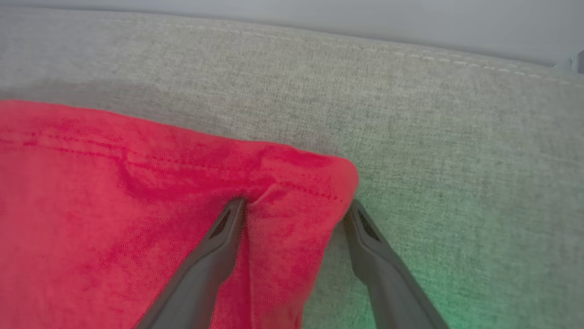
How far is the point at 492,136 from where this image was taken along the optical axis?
4.76 inches

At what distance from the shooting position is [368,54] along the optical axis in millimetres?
142

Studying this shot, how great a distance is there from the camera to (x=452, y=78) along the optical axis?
13.4cm

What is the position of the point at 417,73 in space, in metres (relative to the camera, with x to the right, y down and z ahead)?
(0.069, -0.050, 0.137)

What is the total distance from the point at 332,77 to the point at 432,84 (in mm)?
54

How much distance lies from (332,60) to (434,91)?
0.058 meters

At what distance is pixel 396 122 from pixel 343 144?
30mm

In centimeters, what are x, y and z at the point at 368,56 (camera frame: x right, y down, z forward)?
(4.4, -6.1, 14.2)

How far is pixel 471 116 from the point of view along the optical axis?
0.126 m

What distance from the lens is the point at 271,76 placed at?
0.145m

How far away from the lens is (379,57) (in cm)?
14.1

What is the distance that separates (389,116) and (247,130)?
7.5cm

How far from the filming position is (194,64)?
15.1 cm

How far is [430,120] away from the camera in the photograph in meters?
0.128

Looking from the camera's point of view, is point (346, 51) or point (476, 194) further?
point (346, 51)
